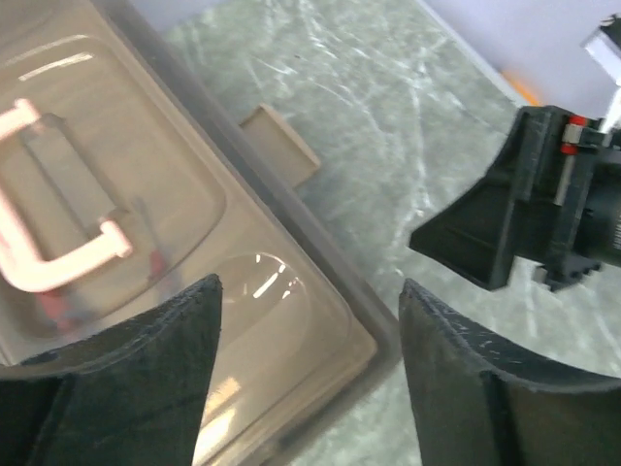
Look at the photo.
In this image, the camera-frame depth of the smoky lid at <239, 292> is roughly ten inches.
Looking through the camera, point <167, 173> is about ten inches away.
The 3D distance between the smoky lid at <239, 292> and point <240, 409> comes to three inches.
